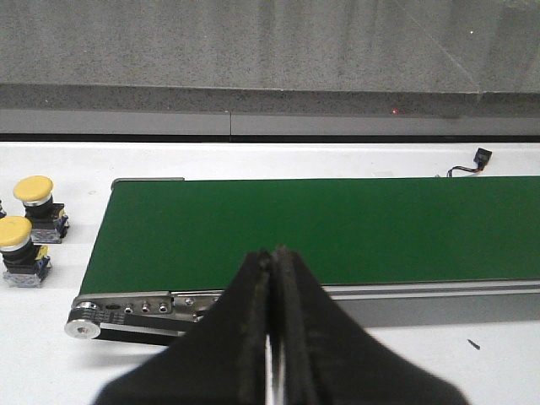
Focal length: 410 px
### Q: lateral offset of the yellow button at column 35, row 187 from the end effector's fingertips. Tell me briefly.
Probably 242 millimetres left.

### find the forward offset of the yellow button at column 35, row 187 from the fingertips along the approach axis
Tell me briefly.
317 millimetres along the approach axis.

